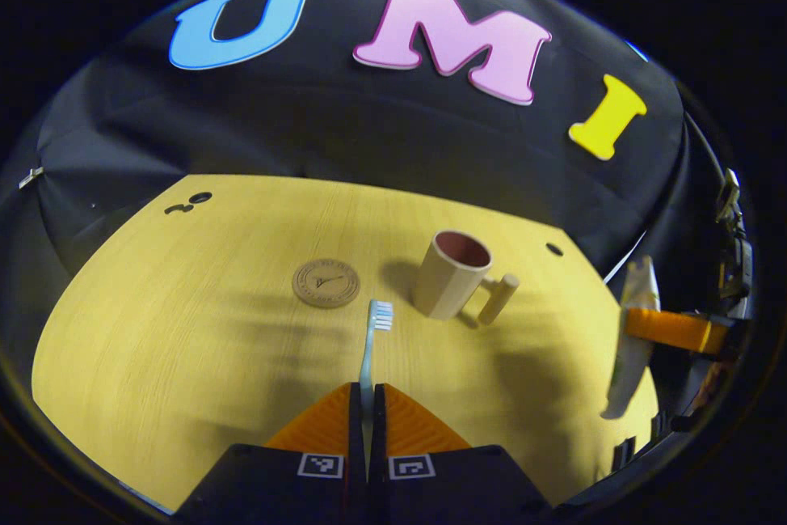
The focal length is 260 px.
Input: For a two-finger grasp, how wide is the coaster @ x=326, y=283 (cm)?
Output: 9.4
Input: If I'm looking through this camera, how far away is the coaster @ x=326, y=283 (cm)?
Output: 34.9
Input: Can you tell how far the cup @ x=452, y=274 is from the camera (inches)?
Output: 10.8
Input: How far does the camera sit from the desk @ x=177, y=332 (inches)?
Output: 9.6
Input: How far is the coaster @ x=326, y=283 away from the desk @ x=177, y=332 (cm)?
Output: 21.4
